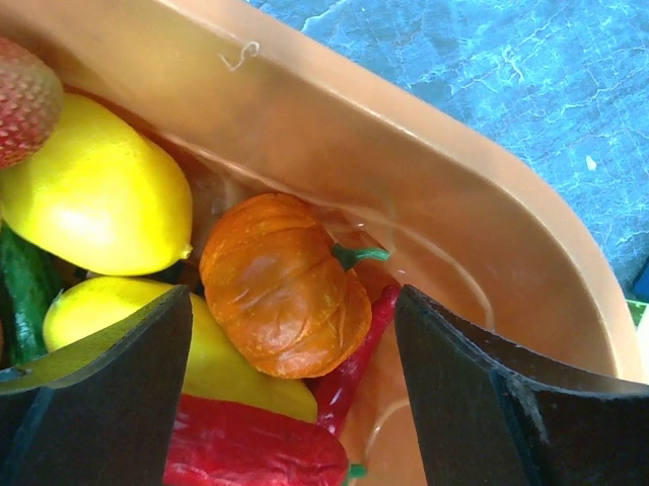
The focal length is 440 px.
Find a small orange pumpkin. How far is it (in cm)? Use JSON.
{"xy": [286, 298], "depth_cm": 15.2}
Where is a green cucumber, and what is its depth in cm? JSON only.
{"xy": [20, 278], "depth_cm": 17.7}
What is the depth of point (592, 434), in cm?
5.1
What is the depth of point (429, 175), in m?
0.104
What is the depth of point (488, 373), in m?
0.077
